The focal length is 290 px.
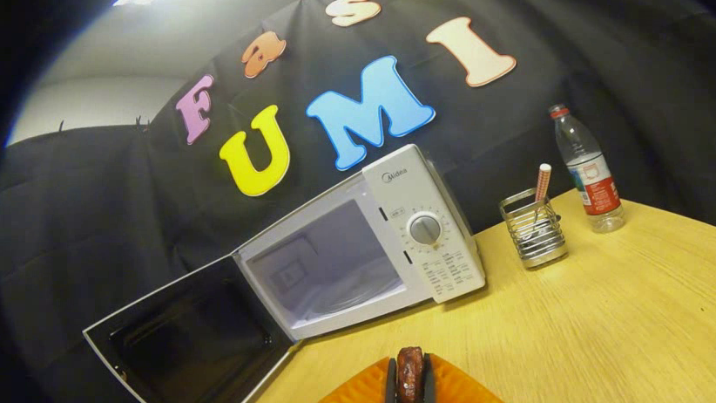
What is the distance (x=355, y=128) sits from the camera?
0.840 m

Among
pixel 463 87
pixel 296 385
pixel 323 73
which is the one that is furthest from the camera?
pixel 323 73

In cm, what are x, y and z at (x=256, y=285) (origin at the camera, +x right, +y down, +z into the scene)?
(-19.6, 17.0, 49.1)

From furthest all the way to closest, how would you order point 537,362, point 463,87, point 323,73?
point 323,73, point 463,87, point 537,362

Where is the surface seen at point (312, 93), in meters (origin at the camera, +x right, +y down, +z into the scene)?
(-0.167, -0.422, 0.906)

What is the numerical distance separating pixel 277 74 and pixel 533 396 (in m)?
1.202

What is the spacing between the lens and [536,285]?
11.36 inches

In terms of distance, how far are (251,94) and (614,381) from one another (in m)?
1.277

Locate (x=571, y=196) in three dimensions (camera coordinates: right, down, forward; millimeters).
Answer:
(478, -34, 519)

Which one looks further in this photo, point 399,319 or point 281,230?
point 281,230

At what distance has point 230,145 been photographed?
1040 millimetres

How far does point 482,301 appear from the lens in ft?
1.070

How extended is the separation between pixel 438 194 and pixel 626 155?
1.932 feet

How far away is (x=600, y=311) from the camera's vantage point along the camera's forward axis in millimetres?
176

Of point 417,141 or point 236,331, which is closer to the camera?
point 236,331

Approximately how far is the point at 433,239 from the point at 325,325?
0.916 feet

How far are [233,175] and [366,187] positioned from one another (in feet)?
2.671

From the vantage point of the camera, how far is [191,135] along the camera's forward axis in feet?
3.711

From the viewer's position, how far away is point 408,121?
2.509 ft

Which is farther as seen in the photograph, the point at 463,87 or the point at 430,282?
the point at 463,87

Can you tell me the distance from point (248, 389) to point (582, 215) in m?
0.674

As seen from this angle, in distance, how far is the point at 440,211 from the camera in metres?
0.355

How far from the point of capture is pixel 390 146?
0.793 metres
